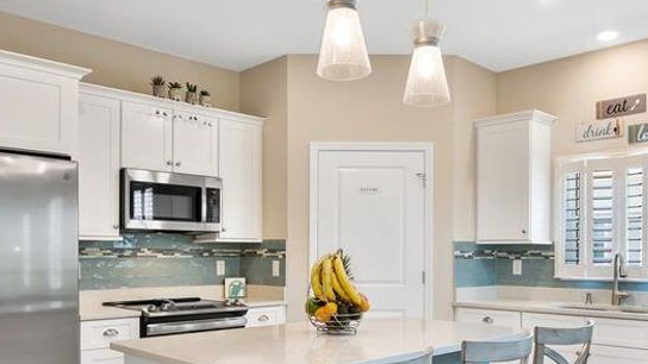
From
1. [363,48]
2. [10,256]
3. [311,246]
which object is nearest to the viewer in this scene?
[363,48]

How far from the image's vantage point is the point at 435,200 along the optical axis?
4872 millimetres

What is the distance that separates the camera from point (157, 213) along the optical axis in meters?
4.46

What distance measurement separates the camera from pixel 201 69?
5.26 metres

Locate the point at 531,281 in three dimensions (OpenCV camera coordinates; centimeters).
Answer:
(166, 80, 502)

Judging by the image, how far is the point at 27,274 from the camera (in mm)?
3446

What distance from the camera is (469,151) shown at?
16.7 ft

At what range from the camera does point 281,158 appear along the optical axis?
4.99 meters

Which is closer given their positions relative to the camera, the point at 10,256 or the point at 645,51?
the point at 10,256

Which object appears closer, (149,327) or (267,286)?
(149,327)

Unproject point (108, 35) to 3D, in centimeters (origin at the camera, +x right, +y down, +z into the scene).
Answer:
(-148, -100, 460)

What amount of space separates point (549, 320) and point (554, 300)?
67cm

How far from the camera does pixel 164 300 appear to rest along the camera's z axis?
447 cm

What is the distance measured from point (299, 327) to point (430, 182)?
7.38ft

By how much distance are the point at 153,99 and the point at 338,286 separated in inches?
97.1

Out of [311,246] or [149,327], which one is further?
[311,246]

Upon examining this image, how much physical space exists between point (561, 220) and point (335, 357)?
3.25 metres

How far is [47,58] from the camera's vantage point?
4346mm

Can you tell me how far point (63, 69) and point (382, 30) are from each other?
6.73 feet

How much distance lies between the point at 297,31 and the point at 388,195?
1.37 m

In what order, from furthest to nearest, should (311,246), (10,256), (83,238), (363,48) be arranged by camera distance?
(311,246)
(83,238)
(10,256)
(363,48)

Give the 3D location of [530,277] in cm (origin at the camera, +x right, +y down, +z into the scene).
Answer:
(166, 77, 503)

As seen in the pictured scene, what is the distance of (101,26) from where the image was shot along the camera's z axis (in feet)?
14.5
